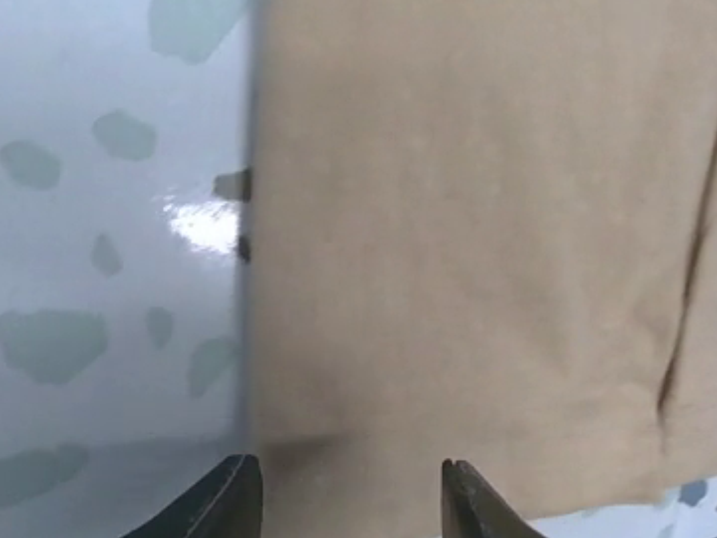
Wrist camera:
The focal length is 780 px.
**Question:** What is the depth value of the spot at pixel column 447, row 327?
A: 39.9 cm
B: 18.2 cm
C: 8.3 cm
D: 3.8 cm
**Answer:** B

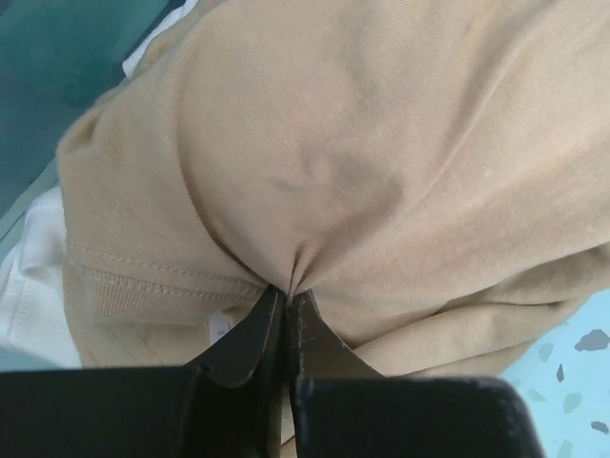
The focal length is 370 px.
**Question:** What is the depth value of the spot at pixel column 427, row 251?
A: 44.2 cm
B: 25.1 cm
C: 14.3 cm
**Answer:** C

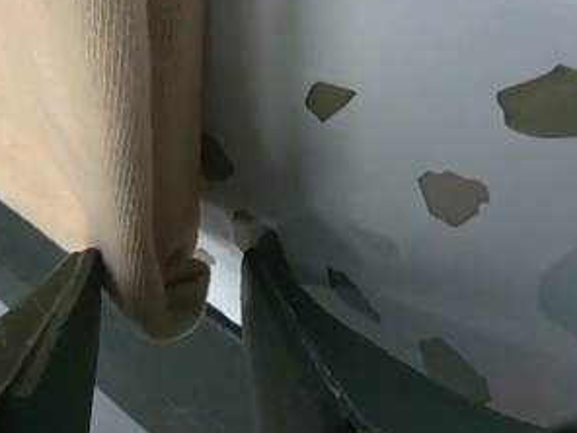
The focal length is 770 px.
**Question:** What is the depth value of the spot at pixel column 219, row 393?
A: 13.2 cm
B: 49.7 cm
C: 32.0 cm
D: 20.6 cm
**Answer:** D

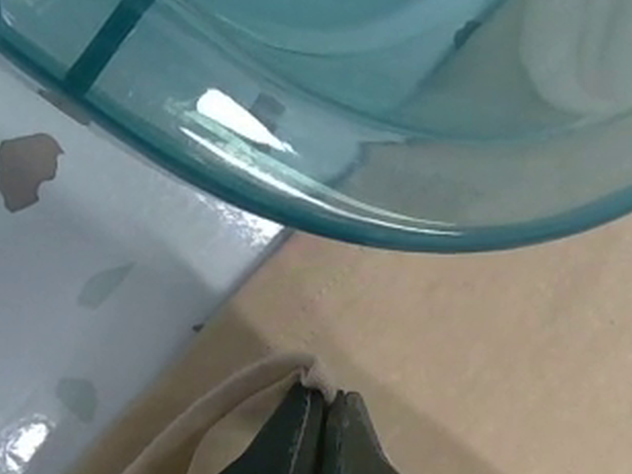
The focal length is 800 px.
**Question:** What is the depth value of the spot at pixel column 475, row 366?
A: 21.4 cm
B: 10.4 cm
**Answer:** A

